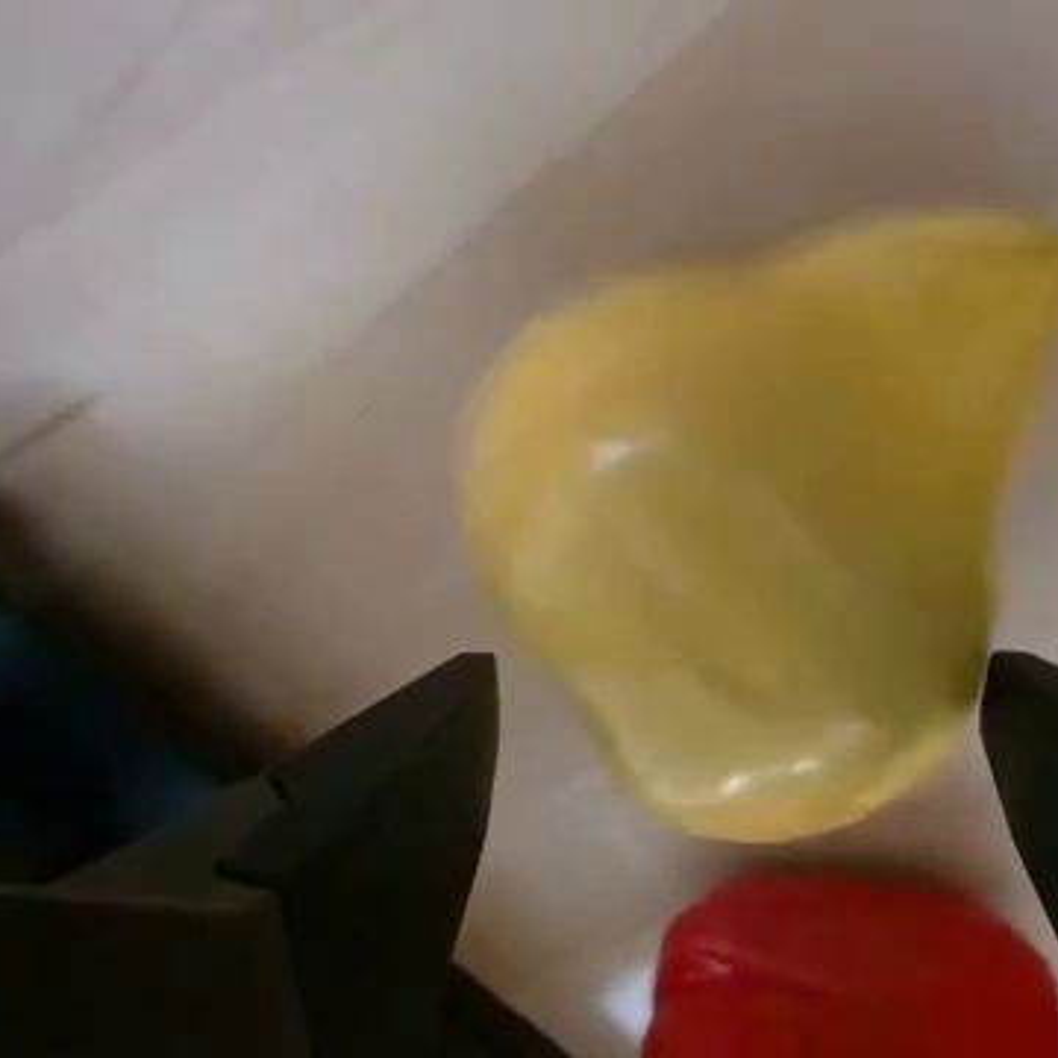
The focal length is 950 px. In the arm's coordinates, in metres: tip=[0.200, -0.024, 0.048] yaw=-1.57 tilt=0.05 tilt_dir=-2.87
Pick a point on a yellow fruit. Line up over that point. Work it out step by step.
Yellow fruit: pixel (759, 506)
Where the gripper would land: (730, 702)
Gap right in the picture ≈ 0.002 m
Gap up in the picture ≈ 0.023 m
Picture right, in the arm's axes = (cos(yaw), sin(yaw)) = (cos(-1.57), sin(-1.57)) = (0.001, -1.000)
Picture up, in the arm's axes = (-sin(yaw), cos(yaw)) = (1.000, 0.001)
Move = gap right · picture right + gap up · picture up = 0.002 · (0.001, -1.000) + 0.023 · (1.000, 0.001) = (0.023, -0.002) m
Target = tip + move = (0.200, -0.024) + (0.023, -0.002) = (0.223, -0.026) m
Length of the move = √(0.023² + (-0.002)²) = 0.023 m
Lined up before moving (within 0.02 m)? 0.023 ≥ 0.02, so no
